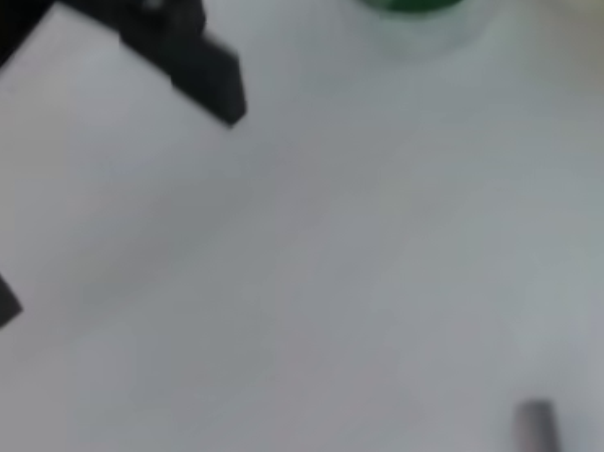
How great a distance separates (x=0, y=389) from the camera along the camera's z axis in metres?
0.345

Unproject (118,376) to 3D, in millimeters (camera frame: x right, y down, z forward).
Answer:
(-62, 51, 339)

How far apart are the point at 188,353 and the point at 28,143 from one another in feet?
0.368

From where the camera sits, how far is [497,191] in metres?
0.344

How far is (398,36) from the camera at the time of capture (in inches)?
14.46

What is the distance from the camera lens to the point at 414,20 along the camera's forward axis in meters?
0.354

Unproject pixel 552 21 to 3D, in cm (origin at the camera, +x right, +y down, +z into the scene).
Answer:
(9.6, -7.8, 37.3)

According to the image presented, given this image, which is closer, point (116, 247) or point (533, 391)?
point (533, 391)

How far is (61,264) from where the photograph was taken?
1.193 feet

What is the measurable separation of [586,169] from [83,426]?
19.3 cm

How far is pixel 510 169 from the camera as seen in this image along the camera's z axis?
348 millimetres

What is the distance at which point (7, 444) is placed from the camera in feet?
1.100

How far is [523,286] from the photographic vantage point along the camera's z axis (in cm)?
32.6

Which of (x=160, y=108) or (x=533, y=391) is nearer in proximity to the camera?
(x=533, y=391)

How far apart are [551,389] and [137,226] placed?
159 mm

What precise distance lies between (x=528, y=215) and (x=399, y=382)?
7.5cm

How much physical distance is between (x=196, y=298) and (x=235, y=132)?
0.224ft

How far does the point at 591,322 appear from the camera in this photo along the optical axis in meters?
0.316

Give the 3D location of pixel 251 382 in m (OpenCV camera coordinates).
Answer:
(-0.017, 0.052, 0.328)

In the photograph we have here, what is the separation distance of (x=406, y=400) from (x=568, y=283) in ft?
0.222
